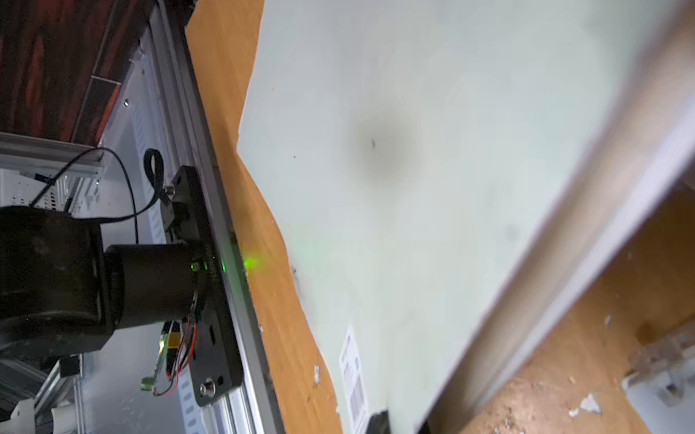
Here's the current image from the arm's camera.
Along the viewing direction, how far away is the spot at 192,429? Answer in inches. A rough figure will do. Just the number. 13
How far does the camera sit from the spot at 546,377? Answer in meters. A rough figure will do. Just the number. 0.13
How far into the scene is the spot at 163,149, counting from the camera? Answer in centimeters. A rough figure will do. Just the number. 40
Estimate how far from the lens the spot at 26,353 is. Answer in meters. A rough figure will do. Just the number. 0.23
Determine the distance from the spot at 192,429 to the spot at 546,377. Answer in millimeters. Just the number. 330
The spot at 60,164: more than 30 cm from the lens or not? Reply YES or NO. YES
